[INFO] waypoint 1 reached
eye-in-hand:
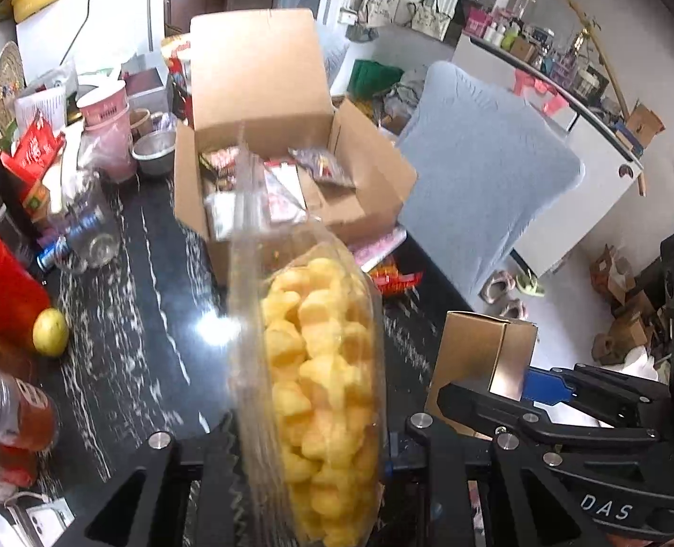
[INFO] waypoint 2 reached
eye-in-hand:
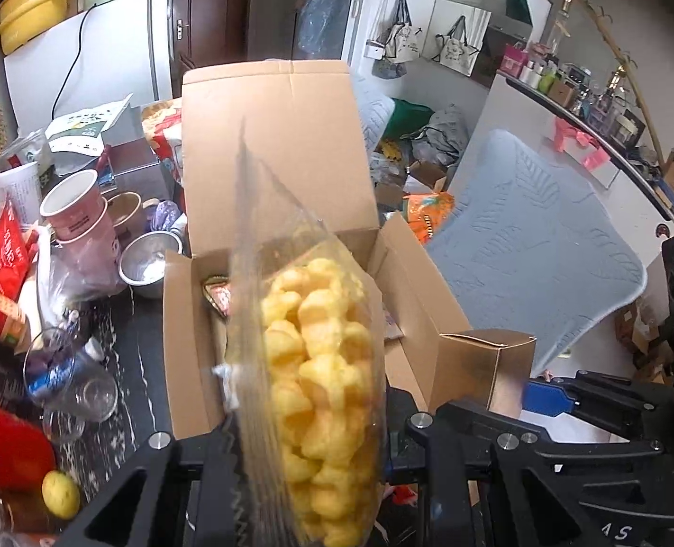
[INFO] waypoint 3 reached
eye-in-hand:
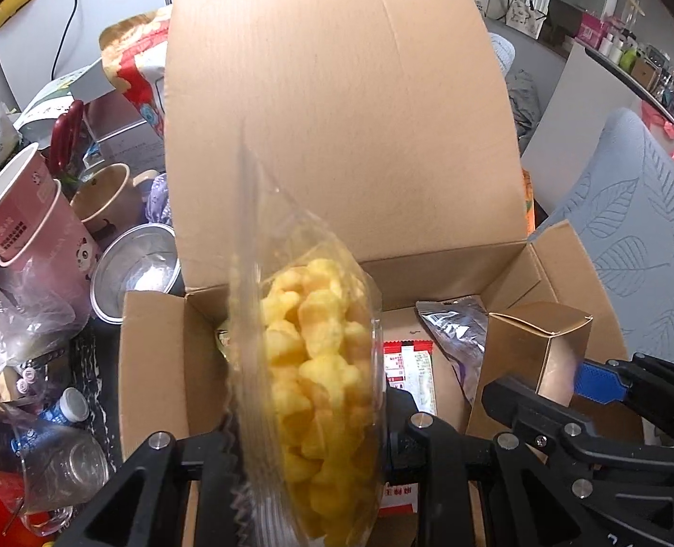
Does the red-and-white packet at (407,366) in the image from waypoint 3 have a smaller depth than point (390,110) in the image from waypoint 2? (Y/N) Y
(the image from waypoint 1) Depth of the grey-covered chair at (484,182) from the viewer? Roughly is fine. approx. 58 cm
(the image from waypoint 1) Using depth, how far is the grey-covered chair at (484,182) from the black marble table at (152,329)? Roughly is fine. approx. 68 cm
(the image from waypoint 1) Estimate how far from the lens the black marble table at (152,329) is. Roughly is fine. approx. 28 cm
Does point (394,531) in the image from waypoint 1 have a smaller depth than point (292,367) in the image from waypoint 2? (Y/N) N
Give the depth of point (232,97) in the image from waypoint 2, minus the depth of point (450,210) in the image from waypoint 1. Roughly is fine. -35 cm
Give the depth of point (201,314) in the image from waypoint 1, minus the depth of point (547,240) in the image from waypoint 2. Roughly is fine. -15 cm
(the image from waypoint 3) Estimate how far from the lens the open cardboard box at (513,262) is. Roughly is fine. approx. 20 cm
